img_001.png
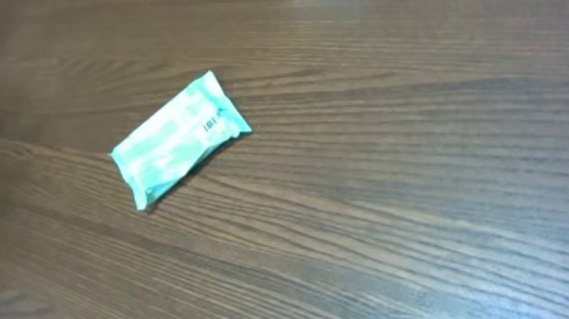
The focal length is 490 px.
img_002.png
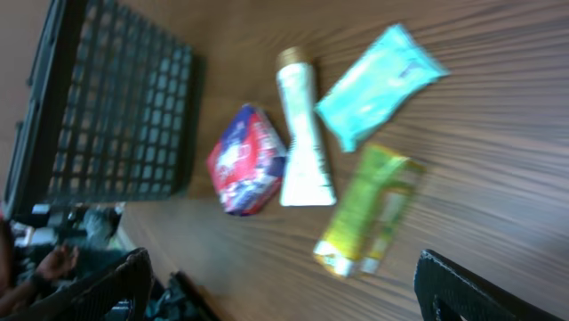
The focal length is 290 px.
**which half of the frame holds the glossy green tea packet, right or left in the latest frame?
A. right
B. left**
A

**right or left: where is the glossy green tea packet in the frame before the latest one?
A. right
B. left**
B

